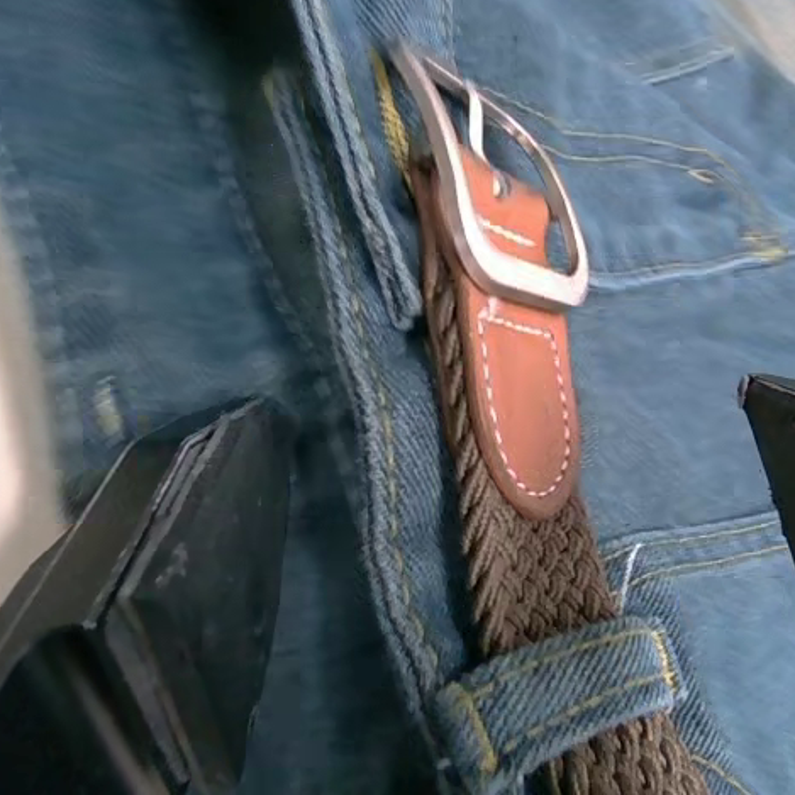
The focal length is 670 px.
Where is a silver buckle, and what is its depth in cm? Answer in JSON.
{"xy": [505, 277], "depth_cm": 10.2}
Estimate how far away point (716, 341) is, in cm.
17.8
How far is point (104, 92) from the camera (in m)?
0.105
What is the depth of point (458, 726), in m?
0.081
